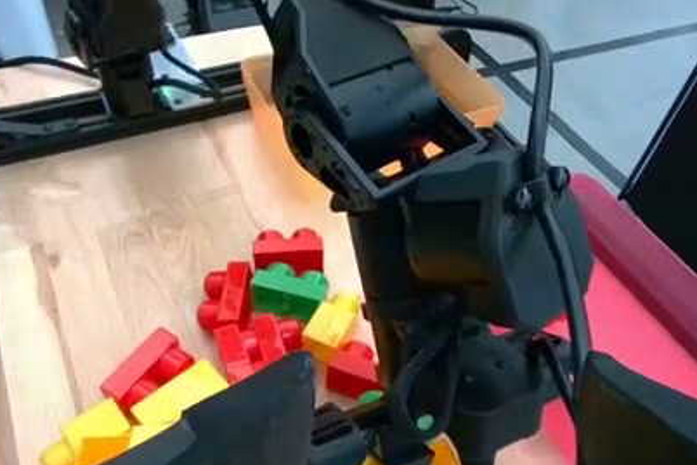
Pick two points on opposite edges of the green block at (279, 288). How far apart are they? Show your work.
Actual span ≈ 6.2 cm
Edges: (251, 282), (322, 299)
Span in the image = √((322 - 251)² + (299 - 282)²) = 73 px
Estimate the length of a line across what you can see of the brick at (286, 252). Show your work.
Actual span ≈ 6.1 cm
Edges: (253, 255), (322, 249)
Span in the image = √((322 - 253)² + (255 - 249)²) = 69 px
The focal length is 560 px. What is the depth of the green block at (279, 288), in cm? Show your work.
Distance = focal length × actual span / span in the image = 560 × 6.2 / 73 = 47.6 cm
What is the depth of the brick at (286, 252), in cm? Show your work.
Distance = focal length × actual span / span in the image = 560 × 6.1 / 69 = 49.5 cm
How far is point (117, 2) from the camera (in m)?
0.492
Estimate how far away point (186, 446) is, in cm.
6.5
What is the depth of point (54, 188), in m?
0.569
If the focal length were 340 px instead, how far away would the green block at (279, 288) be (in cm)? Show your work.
Distance = focal length × actual span / span in the image = 340 × 6.2 / 73 = 28.9 cm
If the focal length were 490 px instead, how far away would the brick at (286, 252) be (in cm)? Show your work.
Distance = focal length × actual span / span in the image = 490 × 6.1 / 69 = 43.3 cm
